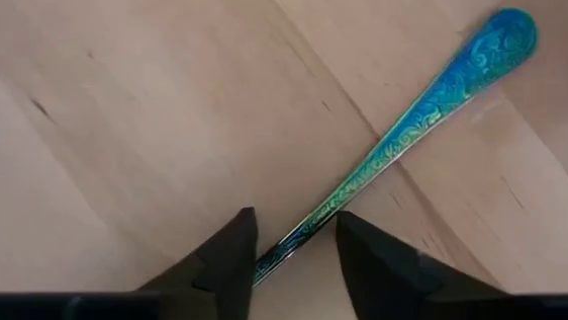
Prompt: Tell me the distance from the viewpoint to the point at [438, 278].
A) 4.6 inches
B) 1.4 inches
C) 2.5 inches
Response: C) 2.5 inches

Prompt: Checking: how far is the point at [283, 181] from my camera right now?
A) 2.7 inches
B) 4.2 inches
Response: B) 4.2 inches

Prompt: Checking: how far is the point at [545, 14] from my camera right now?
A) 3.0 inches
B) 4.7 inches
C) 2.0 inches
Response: B) 4.7 inches

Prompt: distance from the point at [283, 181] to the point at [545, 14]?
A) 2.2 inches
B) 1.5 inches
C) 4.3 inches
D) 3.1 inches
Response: C) 4.3 inches

